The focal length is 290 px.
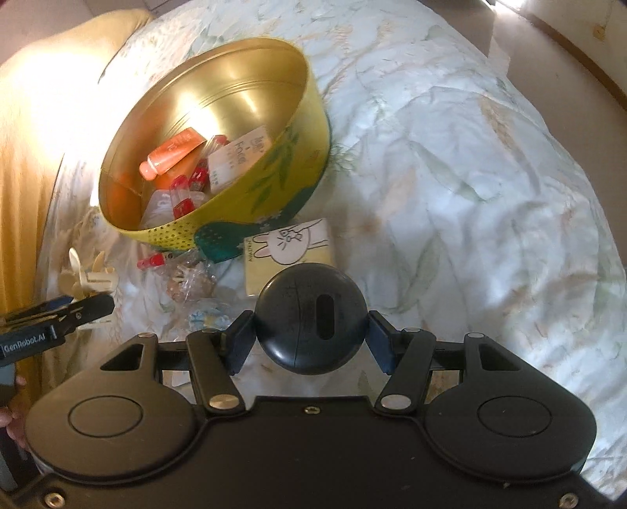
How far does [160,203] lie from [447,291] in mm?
294

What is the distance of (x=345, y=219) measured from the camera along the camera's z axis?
0.249m

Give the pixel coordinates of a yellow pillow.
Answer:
(28,176)

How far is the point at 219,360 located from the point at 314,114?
0.217 meters

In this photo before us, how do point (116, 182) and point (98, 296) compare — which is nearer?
point (98, 296)

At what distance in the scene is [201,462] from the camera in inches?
1.47

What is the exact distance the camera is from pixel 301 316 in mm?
124

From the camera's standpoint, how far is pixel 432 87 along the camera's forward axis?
11.07 inches

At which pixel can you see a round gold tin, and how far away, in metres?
(313, 129), 0.240 metres

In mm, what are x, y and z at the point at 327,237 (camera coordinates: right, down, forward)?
(11, -6, 225)

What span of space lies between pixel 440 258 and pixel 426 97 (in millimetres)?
190

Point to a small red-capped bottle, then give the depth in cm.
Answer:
(153, 260), 24.4 cm

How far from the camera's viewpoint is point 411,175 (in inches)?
9.66

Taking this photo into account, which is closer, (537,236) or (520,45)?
(537,236)

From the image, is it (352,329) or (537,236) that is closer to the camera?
(352,329)

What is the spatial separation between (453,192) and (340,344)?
0.182 metres

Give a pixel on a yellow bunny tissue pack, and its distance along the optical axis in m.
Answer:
[290,250], 0.230 m

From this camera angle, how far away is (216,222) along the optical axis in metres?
0.221

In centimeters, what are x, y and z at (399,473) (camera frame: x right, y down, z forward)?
(1.5, 3.8, 3.6)

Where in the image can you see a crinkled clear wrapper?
(192, 278)

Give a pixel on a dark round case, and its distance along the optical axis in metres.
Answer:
[311, 317], 0.123 metres

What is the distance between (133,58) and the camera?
0.550 metres

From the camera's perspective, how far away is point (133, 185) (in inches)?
13.05
